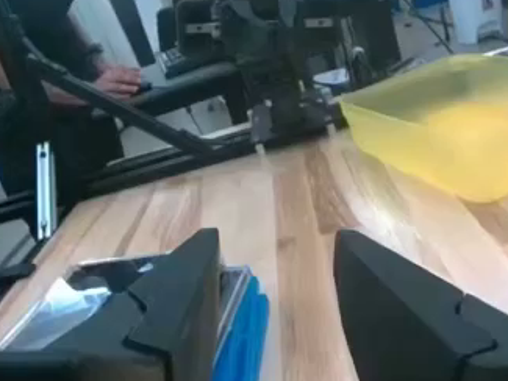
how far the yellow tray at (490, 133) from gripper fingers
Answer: 38.2 centimeters
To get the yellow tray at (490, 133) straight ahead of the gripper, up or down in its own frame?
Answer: down
